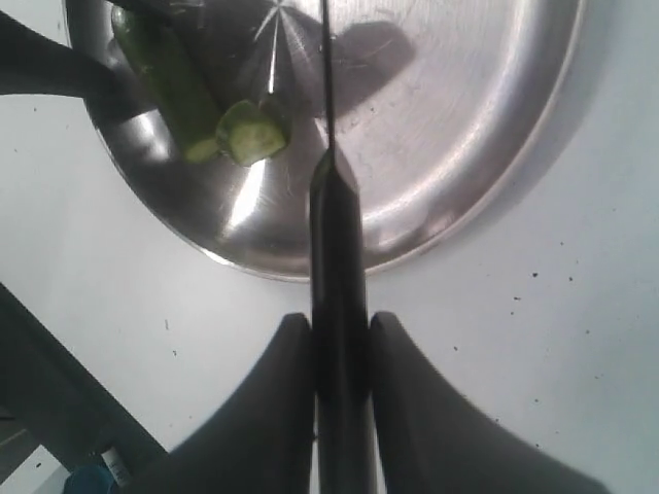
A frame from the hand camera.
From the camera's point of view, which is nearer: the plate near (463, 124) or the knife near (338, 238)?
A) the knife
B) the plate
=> A
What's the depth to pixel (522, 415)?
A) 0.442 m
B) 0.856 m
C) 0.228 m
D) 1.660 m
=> C
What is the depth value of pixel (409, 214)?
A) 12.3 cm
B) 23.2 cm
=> B
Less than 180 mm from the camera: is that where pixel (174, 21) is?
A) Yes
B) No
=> B
